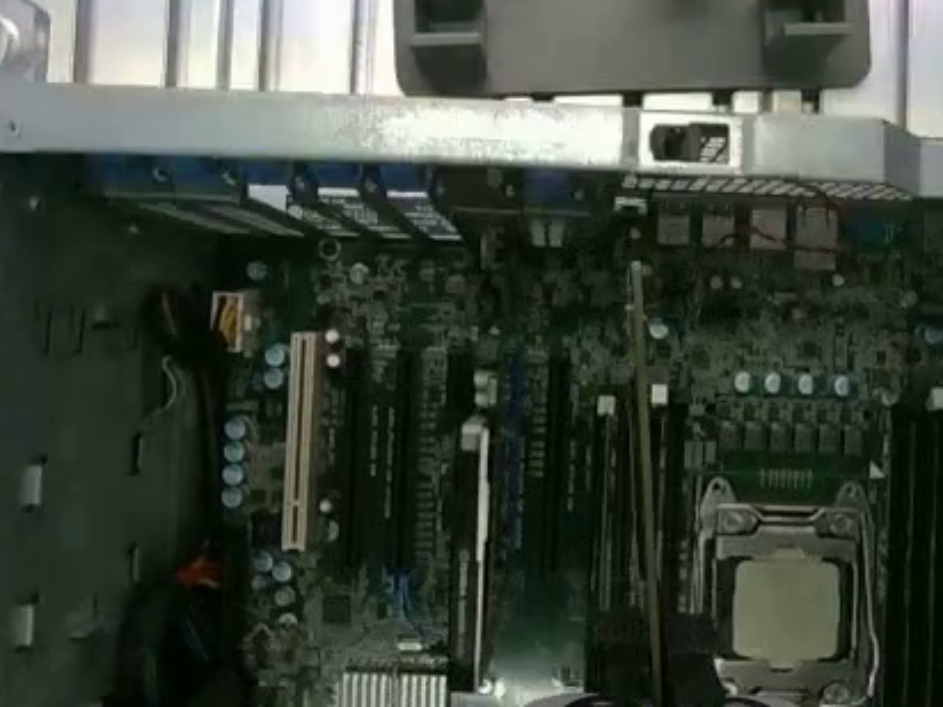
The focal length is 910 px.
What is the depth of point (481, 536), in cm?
30.2
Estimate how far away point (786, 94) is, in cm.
39.9
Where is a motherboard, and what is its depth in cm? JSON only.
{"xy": [431, 463], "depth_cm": 36.9}
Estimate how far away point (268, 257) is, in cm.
37.1
